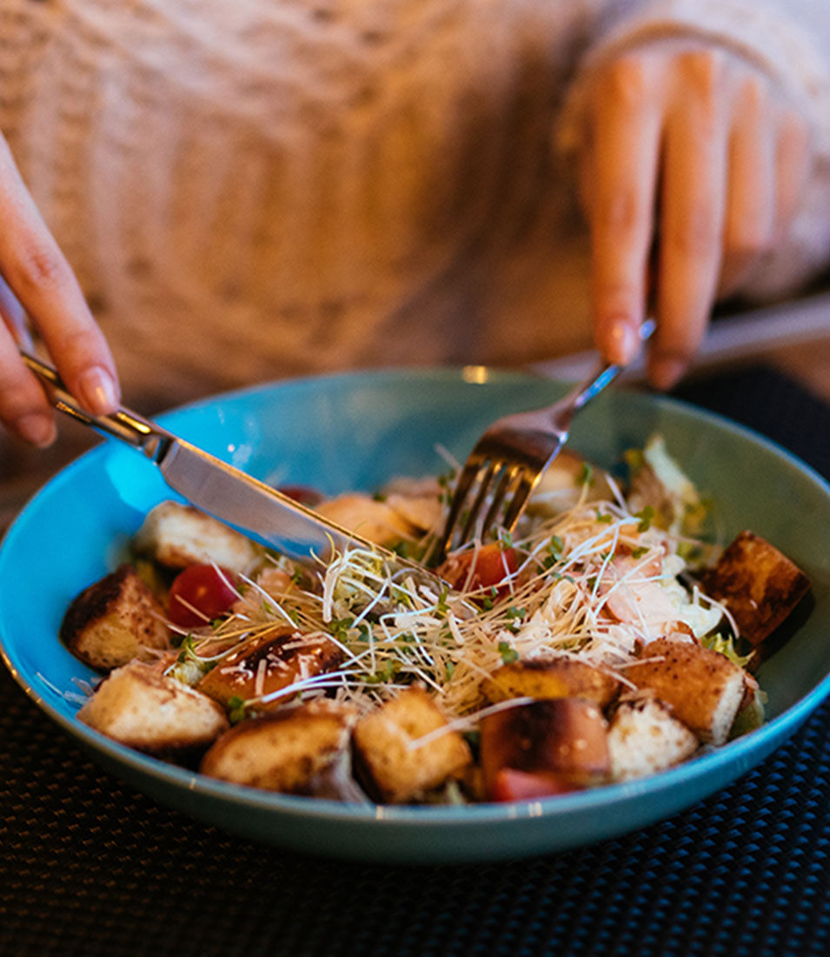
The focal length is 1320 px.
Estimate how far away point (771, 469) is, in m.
0.382
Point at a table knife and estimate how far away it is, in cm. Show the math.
Pixel: (216, 482)
Edge pixels: (21, 353), (422, 572)
Apparent size = √((422 - 21)² + (572 - 353)²) = 457 px
Actual size ≈ 12.1 cm
Distance = focal length × actual size / apparent size = 1320 × 12.1 / 457 = 34.9 cm
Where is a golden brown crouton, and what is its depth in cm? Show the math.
Pixel: (280, 747)
Edge pixels: (202, 771), (349, 726)
Apparent size = √((349 - 202)² + (771 - 726)²) = 154 px
Actual size ≈ 3.3 cm
Distance = focal length × actual size / apparent size = 1320 × 3.3 / 154 = 28.3 cm
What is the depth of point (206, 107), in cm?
49.6
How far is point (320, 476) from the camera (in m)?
0.432
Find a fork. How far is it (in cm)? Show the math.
Pixel: (517, 458)
Edge pixels: (439, 551), (649, 318)
Apparent size = √((649 - 439)² + (551 - 318)²) = 314 px
Actual size ≈ 9.2 cm
Distance = focal length × actual size / apparent size = 1320 × 9.2 / 314 = 38.7 cm
